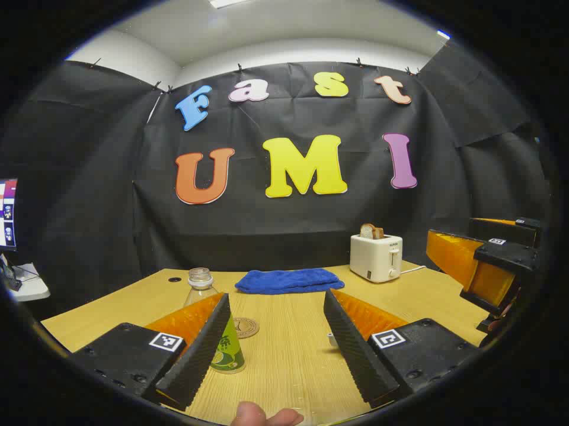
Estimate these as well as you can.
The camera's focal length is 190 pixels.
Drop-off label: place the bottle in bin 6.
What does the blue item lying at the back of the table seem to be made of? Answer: It seems to be made of soft fabric, like a towel.
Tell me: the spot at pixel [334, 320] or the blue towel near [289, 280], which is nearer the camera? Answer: the spot at pixel [334, 320]
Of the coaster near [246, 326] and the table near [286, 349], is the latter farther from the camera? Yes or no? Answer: no
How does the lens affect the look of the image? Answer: It is a wide fisheye view with dark, rounded edges.
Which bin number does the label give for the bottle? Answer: The label says the bottle goes in bin 6.
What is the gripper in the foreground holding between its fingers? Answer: Nothing, it is open
